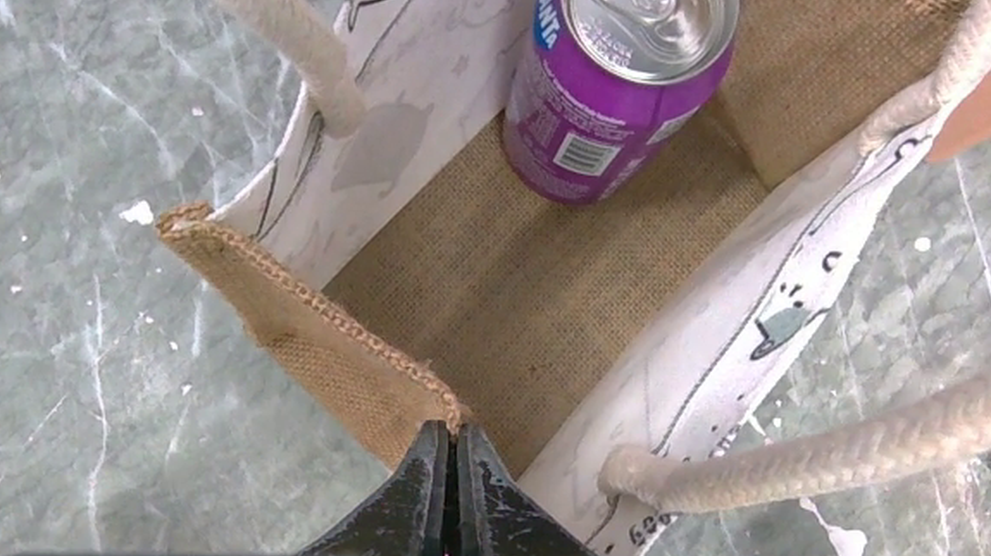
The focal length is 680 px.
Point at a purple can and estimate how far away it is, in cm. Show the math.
Location: (626, 57)
Opposite edges: (532, 39), (712, 94)
Size in the image = √((712 − 532)² + (94 − 39)²) = 188 px
True size ≈ 5.8 cm
Depth = focal length × true size / size in the image = 680 × 5.8 / 188 = 21.0 cm
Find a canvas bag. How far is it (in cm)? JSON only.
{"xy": [579, 367], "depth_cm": 30.1}
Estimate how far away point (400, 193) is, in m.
0.289
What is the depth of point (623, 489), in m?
0.155
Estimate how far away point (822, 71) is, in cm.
21.7
